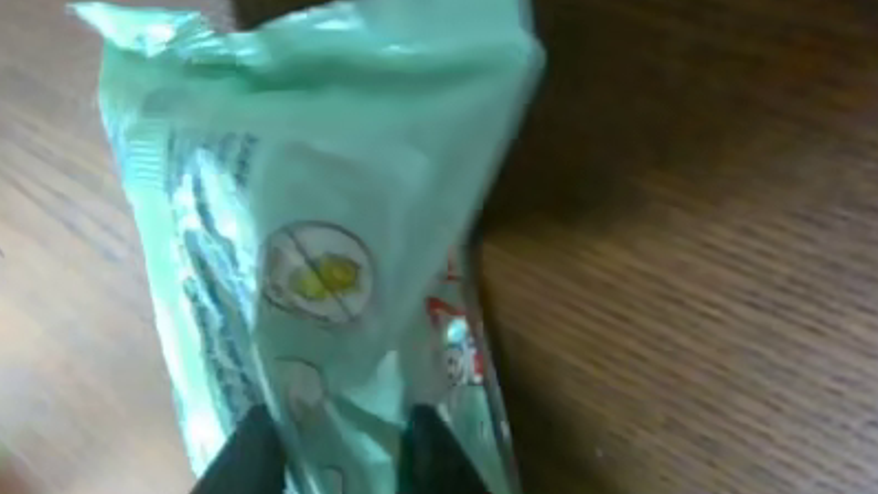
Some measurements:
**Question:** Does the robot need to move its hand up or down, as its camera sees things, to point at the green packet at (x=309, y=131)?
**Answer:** Up.

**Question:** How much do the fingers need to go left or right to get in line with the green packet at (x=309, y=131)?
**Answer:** Left 3 mm.

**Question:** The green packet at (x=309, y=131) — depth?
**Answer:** 91 mm.

